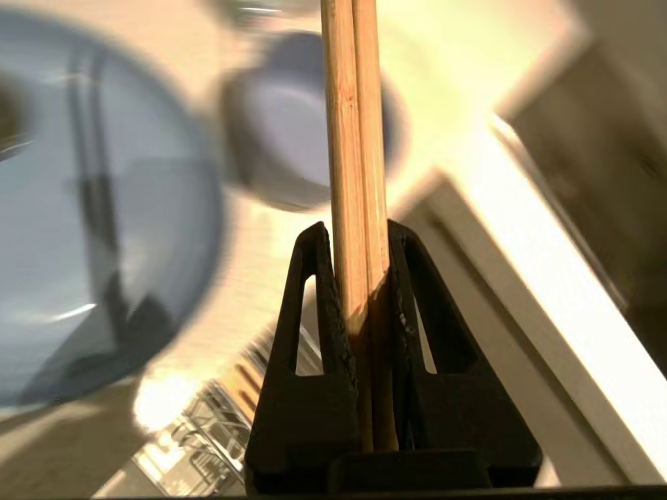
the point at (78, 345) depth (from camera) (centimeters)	23
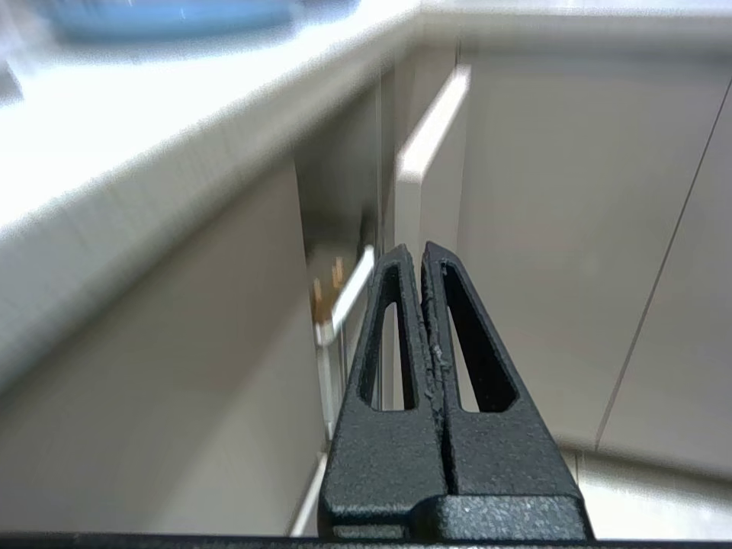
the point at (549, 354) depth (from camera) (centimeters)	86
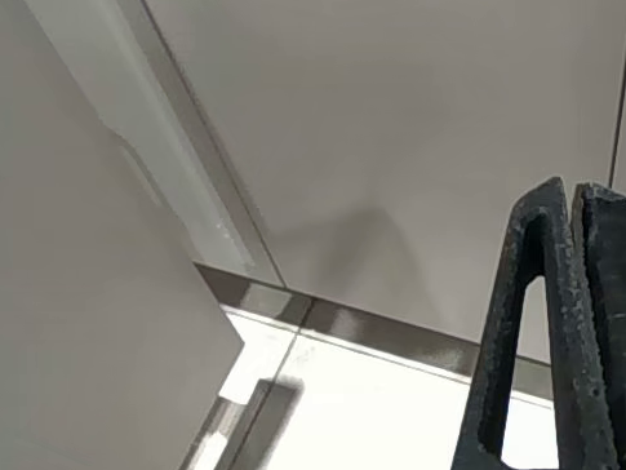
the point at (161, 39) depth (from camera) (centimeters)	59
